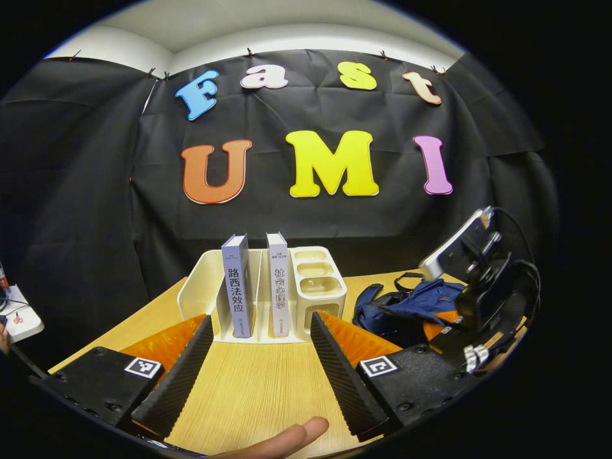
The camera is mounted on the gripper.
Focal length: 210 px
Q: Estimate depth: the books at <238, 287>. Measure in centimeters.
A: 34.1
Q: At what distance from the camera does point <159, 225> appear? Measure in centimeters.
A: 67.9
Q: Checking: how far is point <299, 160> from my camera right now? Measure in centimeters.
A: 70.9
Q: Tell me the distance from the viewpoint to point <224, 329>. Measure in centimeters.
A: 36.3
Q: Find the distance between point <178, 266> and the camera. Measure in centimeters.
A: 71.8
